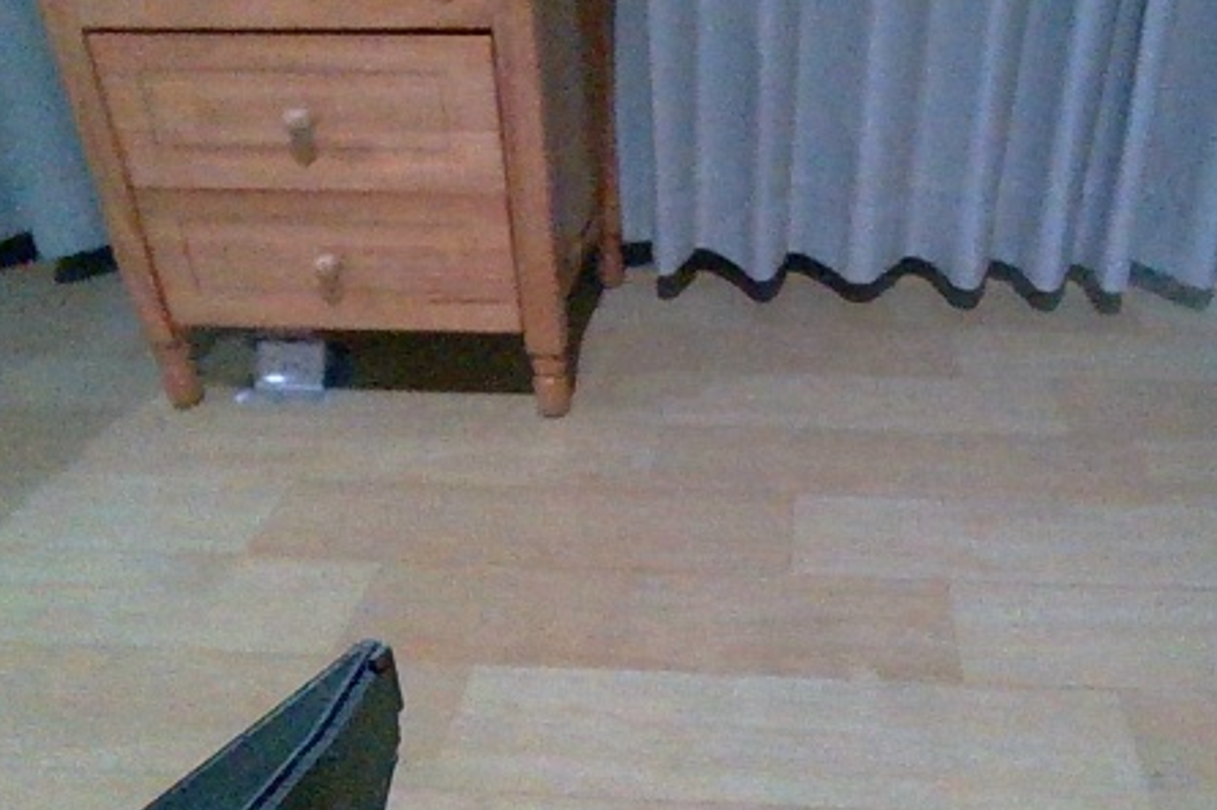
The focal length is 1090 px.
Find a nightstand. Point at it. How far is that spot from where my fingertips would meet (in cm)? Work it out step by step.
Where the fingertips would meet: at (830, 685), depth ≈ 10.0 cm
Nightstand: at (342, 99), depth ≈ 96.2 cm
Forward = object depth - fingertip depth = 96.2 - 10.0 = 86.2 cm
Right of the fingertips ≈ -36.6 cm
Down from the fingertips ≈ -32.6 cm
Distance = √(forward² + right² + down²) = √(86.2² + (-36.6)² + (-32.6)²) = 99.2 cm
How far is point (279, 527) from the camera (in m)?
1.037
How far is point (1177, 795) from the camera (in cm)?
75.9
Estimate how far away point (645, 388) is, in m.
1.258
